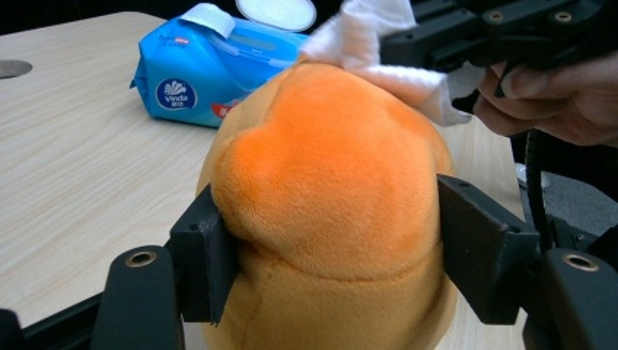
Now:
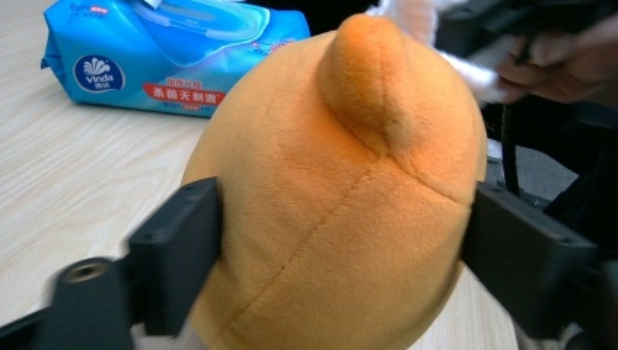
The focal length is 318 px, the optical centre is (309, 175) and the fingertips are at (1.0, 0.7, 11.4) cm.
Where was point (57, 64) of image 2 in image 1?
[143, 85]
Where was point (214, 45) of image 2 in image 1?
[276, 73]
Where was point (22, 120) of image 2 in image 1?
[111, 131]
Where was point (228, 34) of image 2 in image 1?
[287, 63]
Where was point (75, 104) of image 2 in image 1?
[151, 118]
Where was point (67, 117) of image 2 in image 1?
[146, 130]
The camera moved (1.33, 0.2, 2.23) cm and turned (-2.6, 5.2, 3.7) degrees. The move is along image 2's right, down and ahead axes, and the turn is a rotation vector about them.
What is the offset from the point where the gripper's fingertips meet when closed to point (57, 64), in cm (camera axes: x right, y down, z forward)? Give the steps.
In image 1: (143, 85)
Lens distortion: small
With the camera's turn undone = (143, 85) rotated by (2.6, -5.2, -3.7) degrees = (95, 76)
Shift in x = 95 - 57 = 38 px
Pixels from centre = 95 - 309 = -214 px
Depth = (focal length * move right - pixels from centre * move ahead) / shift = (318 * 1.33 - (-214) * 2.23) / 38 = (422.94 - (-477.22)) / 38 = 900.16 / 38 = 23.7 cm
Right of the camera ~ -19.0 cm
Down from the camera ~ -8.3 cm
From the fingertips = (right, down, depth) - fingertips = (-19.0, -8.3, 23.7) - (1.0, 0.7, 11.4) = (-20.0, -9.0, 12.3) cm
Between the fingers? no
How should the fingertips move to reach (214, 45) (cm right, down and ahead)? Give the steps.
In image 1: (276, 73)
Lens distortion: small
With the camera's turn undone = (276, 73) rotated by (2.6, -5.2, -3.7) degrees = (238, 59)
Shift in x = 238 - 214 = 24 px
Pixels from centre = 238 - 309 = -71 px
Depth = (focal length * move right - pixels from centre * move ahead) / shift = (318 * 1.33 - (-71) * 2.23) / 24 = (422.94 - (-158.33)) / 24 = 581.27 / 24 = 24.2 cm
Right of the camera = (x - centre x) * depth / focal length = (214 - 309) * 24.2 / 318 = -7.2 cm
Down from the camera = (y - centre y) * depth / focal length = (45 - 175) * 24.2 / 318 = -9.9 cm
From the fingertips = (right, down, depth) - fingertips = (-7.2, -9.9, 24.2) - (1.0, 0.7, 11.4) = (-8.2, -10.6, 12.8) cm
Between the fingers? no
